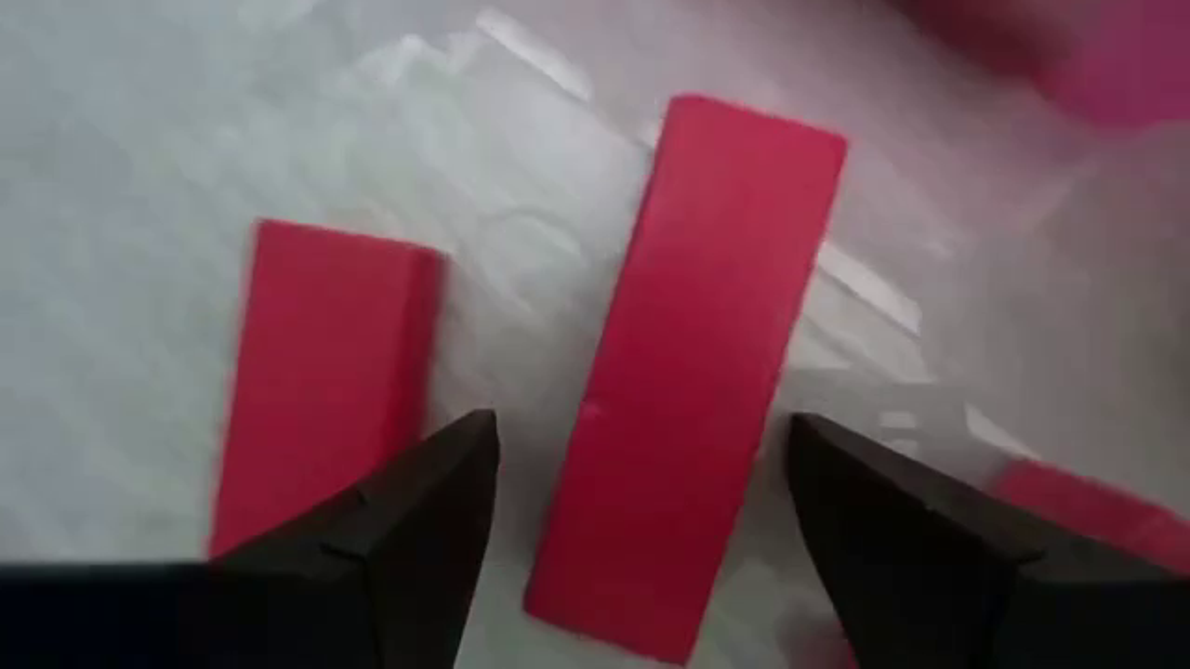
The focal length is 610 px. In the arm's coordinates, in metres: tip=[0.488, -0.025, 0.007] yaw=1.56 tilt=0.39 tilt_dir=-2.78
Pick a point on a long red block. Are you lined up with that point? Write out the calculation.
Long red block: pixel (692, 363)
Spot straight below the gripper: (651, 438)
Error right in the picture ≈ 0.007 m
Error up in the picture ≈ 0.014 m
Picture right, in the arm's axes = (cos(yaw), sin(yaw)) = (cos(1.56), sin(1.56)) = (0.011, 1.000)
Picture up, in the arm's axes = (-sin(yaw), cos(yaw)) = (-1.000, 0.011)
Move = error right × picture right + error up × picture up = 0.007 × (0.011, 1.000) + 0.014 × (-1.000, 0.011) = (-0.014, 0.007) m
New position = tip + move = (0.488, -0.025) + (-0.014, 0.007) = (0.474, -0.018) m
Length of the move = √((-0.014)² + 0.007²) = 0.016 m
Lined up (within 0.02 m)? 0.016 < 0.02, so yes
